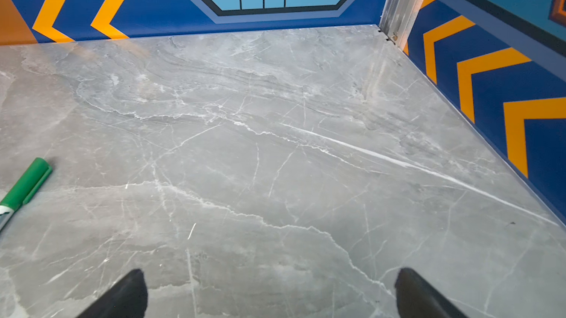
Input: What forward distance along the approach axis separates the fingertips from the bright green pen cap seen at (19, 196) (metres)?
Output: Still 0.091 m.
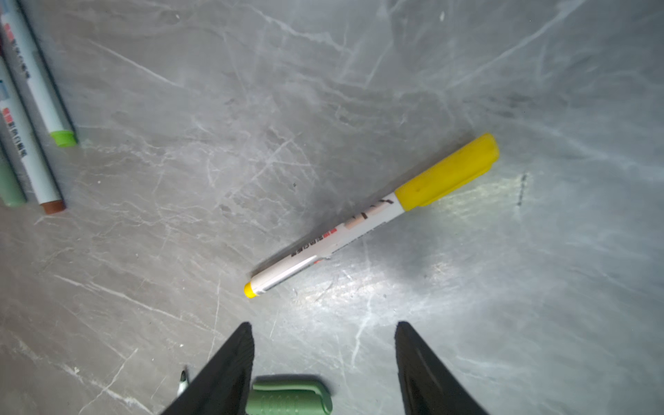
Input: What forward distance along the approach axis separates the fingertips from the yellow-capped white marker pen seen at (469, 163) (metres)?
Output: Still 0.031 m.
